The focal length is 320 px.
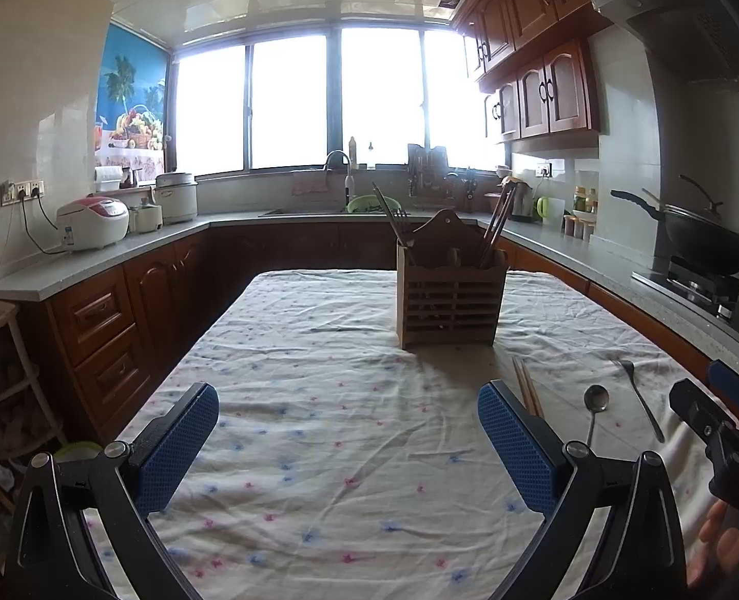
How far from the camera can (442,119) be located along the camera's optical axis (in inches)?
79.47

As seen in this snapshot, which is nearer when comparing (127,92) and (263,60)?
(127,92)

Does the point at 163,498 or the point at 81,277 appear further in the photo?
the point at 81,277

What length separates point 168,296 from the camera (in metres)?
1.166

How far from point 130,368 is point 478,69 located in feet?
7.866

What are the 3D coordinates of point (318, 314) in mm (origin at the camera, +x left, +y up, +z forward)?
(86, -25, 534)

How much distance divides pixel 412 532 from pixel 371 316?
0.375 m

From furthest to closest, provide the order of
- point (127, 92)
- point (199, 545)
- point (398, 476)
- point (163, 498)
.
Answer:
point (127, 92)
point (398, 476)
point (199, 545)
point (163, 498)

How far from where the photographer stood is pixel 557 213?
133.2cm

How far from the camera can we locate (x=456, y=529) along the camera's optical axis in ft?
0.584

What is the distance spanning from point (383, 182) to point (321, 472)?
1.958 m

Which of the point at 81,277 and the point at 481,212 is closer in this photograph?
the point at 81,277

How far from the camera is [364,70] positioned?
188.3 centimetres

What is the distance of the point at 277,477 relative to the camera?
8.70 inches

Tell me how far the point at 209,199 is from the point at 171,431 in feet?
7.714

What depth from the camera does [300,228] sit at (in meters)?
1.539

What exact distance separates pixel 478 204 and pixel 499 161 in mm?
531

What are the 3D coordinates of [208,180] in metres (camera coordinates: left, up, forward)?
(1.160, 0.871, 1.969)

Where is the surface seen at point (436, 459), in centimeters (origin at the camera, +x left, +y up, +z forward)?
(-6.0, -13.8, 24.7)

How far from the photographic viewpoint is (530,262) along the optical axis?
3.360 feet

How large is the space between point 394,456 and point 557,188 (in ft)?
6.069

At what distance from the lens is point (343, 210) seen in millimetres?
1894

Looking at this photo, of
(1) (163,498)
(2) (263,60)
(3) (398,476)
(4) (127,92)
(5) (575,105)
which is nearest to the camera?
(1) (163,498)
